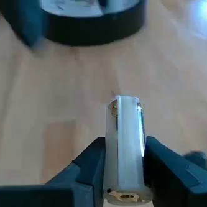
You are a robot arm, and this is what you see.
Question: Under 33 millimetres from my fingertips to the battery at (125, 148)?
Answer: Yep.

